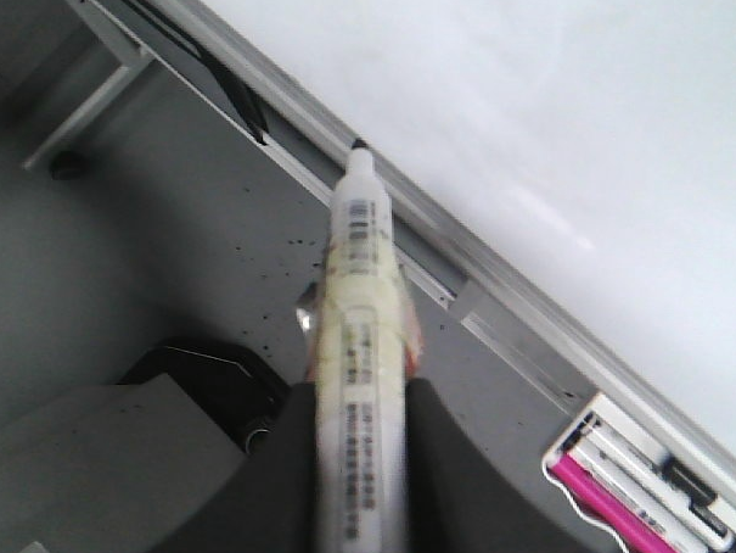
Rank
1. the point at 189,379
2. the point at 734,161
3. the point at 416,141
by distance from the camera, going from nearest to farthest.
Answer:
the point at 734,161 < the point at 416,141 < the point at 189,379

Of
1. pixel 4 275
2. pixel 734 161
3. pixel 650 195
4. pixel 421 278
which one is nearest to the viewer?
pixel 734 161

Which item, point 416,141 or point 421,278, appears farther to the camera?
point 421,278

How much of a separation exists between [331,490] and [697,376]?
0.661 ft

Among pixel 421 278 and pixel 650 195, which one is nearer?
pixel 650 195

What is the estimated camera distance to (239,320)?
1124 mm

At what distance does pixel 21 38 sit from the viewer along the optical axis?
40.31 inches

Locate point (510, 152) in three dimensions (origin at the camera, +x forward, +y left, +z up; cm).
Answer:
(23.1, -5.5, 4.8)

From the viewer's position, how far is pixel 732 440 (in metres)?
0.244

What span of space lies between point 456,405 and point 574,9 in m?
0.945

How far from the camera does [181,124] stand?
1.194 meters

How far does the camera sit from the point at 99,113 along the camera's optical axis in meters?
1.194

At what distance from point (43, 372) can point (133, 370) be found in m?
0.292

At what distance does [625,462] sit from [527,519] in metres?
0.366

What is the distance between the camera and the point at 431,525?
79mm

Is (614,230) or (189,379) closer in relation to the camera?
(614,230)

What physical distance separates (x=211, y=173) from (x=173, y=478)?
0.631m

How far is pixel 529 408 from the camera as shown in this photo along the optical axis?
1063 mm

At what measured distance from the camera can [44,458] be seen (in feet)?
2.064

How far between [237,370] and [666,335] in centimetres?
86.2

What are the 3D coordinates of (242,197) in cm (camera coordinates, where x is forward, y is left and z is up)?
(116.4, 24.5, 15.4)

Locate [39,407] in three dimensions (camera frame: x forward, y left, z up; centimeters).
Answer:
(111.9, 60.9, -24.2)

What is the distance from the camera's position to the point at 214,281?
3.741ft
